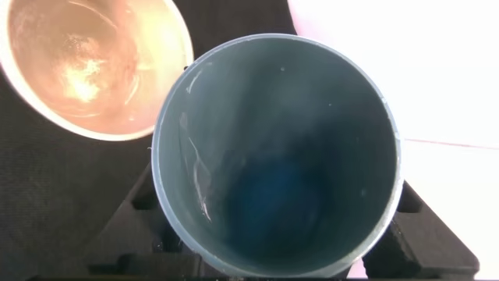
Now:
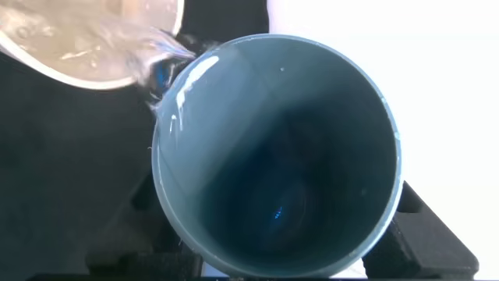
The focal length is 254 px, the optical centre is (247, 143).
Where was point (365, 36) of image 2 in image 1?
[406, 25]
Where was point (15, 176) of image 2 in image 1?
[94, 219]
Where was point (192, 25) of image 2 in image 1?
hidden
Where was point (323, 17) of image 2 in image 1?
[355, 19]
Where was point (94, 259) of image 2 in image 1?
on the gripper
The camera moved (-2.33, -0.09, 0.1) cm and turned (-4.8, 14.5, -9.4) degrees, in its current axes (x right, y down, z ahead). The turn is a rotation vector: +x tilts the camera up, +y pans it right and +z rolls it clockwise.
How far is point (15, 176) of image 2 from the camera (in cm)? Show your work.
Same point in image 1: (94, 219)
Lens distortion: small
With the camera's turn undone = (94, 219) rotated by (4.8, -14.5, 9.4) degrees = (-19, 174)
Shift in x = -19 - 15 = -34 px
Pixels from centre = -19 - 247 = -266 px
Depth = (focal length * move right - pixels from centre * move ahead) / shift = (254 * (-2.33) - (-266) * 0.1) / (-34) = (-591.82 - (-26.6)) / (-34) = -565.22 / (-34) = 16.6 cm
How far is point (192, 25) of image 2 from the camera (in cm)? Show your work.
Same point in image 1: hidden, so can't triangulate
Depth ~ 25.5 cm
